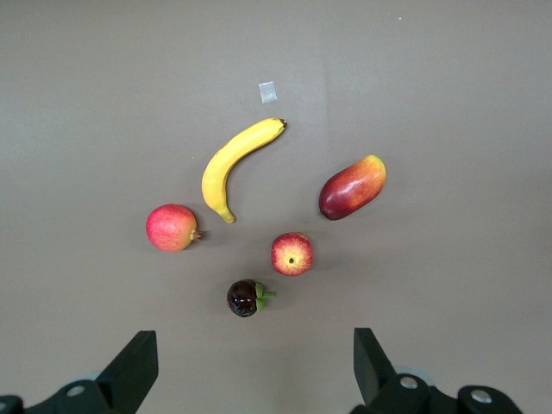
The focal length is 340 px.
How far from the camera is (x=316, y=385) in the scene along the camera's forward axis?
628 millimetres

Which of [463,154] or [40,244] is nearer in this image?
[463,154]

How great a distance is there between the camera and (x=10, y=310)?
2.078ft

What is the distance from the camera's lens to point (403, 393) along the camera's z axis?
9.9cm

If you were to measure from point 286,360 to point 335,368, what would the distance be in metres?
0.091

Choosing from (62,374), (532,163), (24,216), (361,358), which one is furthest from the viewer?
(62,374)

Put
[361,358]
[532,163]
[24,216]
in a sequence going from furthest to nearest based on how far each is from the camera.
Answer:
[24,216] → [532,163] → [361,358]

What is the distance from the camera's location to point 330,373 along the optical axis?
622mm

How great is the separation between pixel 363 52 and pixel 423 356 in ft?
1.759

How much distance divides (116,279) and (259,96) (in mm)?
416

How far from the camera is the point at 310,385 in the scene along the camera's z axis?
629 mm

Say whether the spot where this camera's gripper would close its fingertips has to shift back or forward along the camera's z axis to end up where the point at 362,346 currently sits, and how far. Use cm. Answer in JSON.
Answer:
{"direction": "back", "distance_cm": 3.1}

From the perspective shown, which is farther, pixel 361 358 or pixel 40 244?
pixel 40 244

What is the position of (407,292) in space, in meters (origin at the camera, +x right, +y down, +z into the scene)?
(0.226, 0.144, 0.584)

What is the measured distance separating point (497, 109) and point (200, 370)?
2.256ft

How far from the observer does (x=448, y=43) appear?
50.6 cm

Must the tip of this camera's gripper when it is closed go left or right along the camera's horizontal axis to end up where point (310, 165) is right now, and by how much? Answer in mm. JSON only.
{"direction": "right", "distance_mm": 62}

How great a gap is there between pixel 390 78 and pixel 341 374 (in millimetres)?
527

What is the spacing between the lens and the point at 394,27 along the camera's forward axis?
50.6 centimetres

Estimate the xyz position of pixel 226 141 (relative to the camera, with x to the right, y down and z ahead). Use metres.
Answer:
(-0.086, -0.114, 0.553)

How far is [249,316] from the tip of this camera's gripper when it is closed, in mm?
466

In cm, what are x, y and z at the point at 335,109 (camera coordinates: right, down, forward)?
(9.0, -16.2, 53.4)

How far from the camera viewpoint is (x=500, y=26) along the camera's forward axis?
498 millimetres

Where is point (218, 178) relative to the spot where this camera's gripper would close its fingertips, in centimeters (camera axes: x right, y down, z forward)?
(-8.4, -11.4, 36.2)

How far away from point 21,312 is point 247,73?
61.3cm

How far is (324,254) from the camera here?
57.9 centimetres
